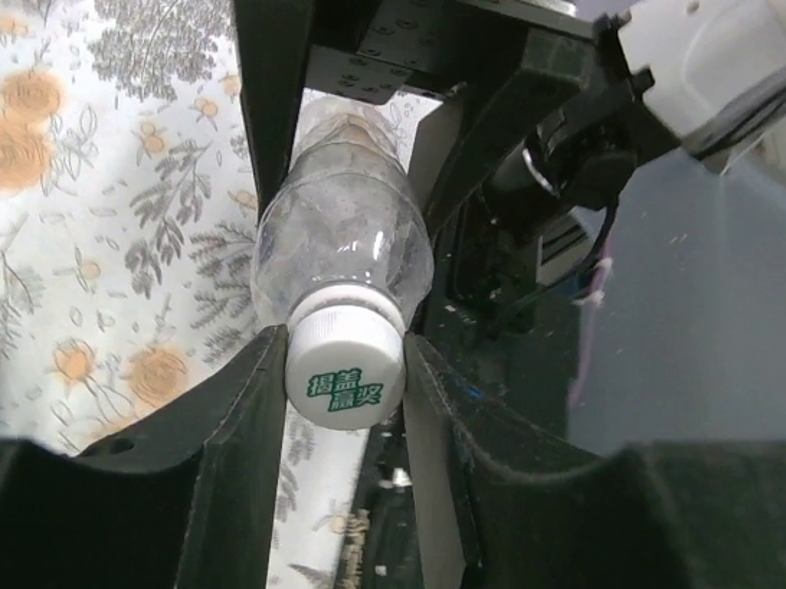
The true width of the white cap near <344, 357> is 0.03 m.
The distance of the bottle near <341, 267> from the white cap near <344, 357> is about 0.03 m.
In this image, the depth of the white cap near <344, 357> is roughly 0.13 m.
